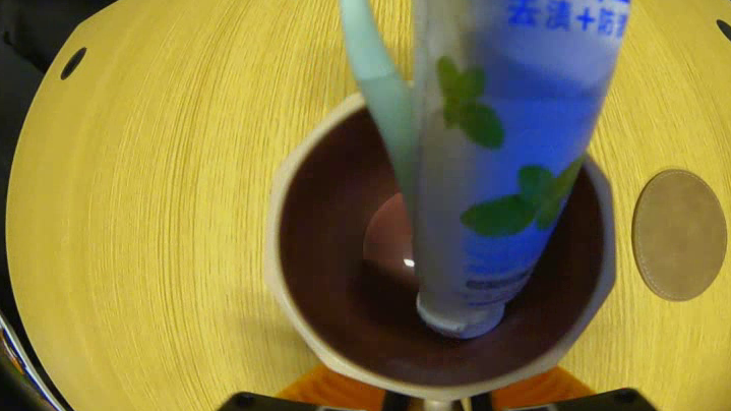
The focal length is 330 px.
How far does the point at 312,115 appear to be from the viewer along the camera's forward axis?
0.627 feet

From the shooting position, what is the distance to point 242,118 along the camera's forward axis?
0.198 metres

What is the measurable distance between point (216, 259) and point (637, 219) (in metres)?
0.242

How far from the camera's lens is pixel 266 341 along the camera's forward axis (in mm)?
161

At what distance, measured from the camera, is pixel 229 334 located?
165 millimetres

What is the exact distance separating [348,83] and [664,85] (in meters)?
0.232

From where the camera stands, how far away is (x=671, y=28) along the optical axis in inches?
6.14

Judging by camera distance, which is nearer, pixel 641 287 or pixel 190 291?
pixel 641 287

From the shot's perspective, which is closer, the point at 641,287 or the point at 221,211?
the point at 641,287

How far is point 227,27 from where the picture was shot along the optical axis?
0.228 metres

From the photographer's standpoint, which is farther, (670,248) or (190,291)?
(190,291)

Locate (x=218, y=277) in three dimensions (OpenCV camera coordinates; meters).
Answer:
(-0.088, 0.047, 0.173)

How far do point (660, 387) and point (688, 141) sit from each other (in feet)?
0.632

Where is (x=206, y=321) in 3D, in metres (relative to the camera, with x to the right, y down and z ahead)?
(-0.099, 0.077, 0.168)

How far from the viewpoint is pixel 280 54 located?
0.688 feet

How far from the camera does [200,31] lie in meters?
0.235

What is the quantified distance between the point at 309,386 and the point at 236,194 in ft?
0.431

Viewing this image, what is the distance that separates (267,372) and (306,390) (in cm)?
8.8

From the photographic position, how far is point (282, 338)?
162 millimetres

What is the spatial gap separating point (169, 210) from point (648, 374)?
318 millimetres

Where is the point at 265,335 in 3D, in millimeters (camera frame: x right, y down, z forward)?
(-59, 80, 162)
